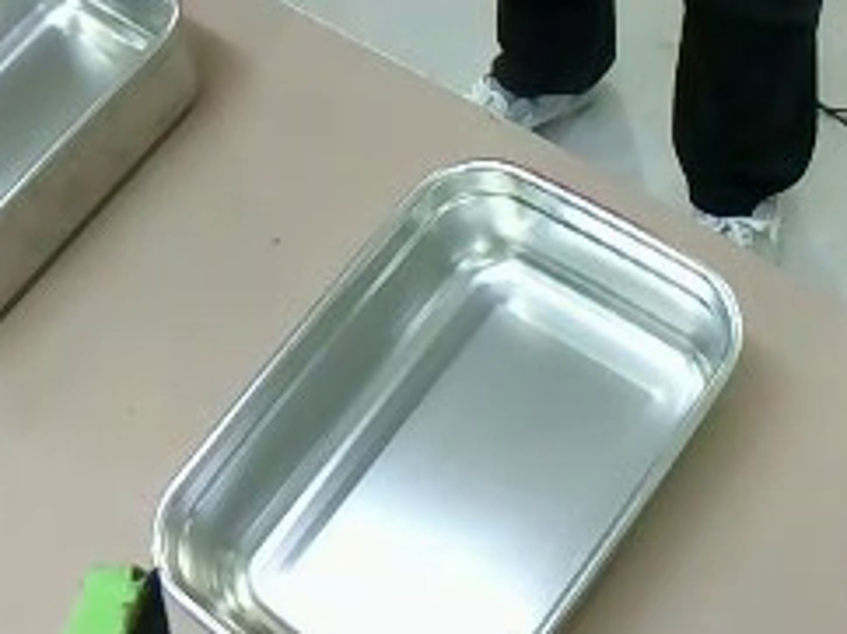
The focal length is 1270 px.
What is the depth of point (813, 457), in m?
0.417
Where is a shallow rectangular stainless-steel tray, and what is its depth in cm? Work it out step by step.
Location: (428, 474)
Endpoints: (299, 326), (603, 563)
Size in pixels = sqrt((603 - 299)^2 + (563 - 326)^2) = 385 px
True size: about 12.9 cm
Distance from the camera = focal length * true size / size in pixels = 1270 * 12.9 / 385 = 42.6 cm
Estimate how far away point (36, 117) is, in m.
0.555
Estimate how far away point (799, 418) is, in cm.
42.5
